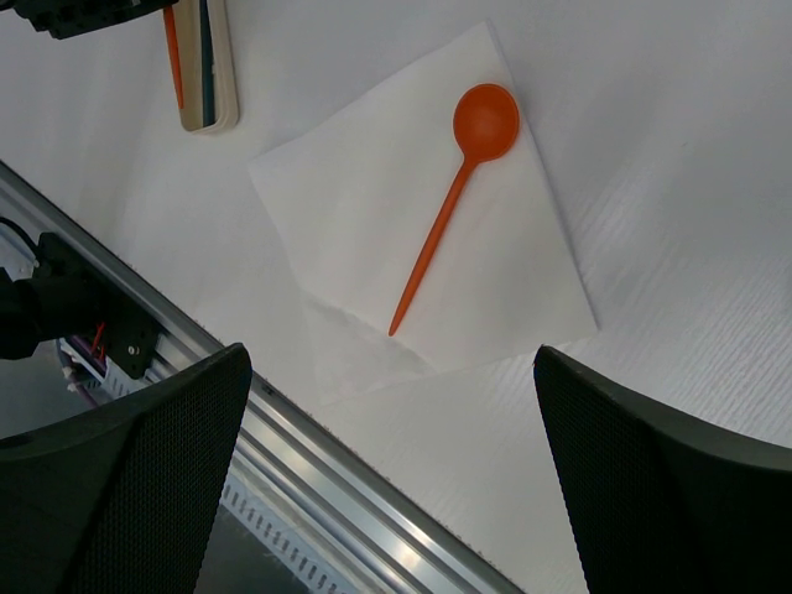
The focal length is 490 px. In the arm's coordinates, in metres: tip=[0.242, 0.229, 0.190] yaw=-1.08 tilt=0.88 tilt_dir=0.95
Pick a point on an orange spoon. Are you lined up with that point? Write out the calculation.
Orange spoon: pixel (488, 114)
Spot straight below the gripper: (523, 299)
Error right in the picture ≈ -0.019 m
Error up in the picture ≈ 0.110 m
Picture right, in the arm's axes = (cos(yaw), sin(yaw)) = (cos(-1.08), sin(-1.08)) = (0.471, -0.882)
Picture up, in the arm's axes = (-sin(yaw), cos(yaw)) = (0.882, 0.471)
Move = error right × picture right + error up × picture up = -0.019 × (0.471, -0.882) + 0.110 × (0.882, 0.471) = (0.088, 0.069) m
Target = tip + move = (0.242, 0.229) + (0.088, 0.069) = (0.330, 0.298) m
Distance to move = √(0.088² + 0.069²) = 0.112 m
Lined up (within 0.02 m)? 0.112 ≥ 0.02, so no
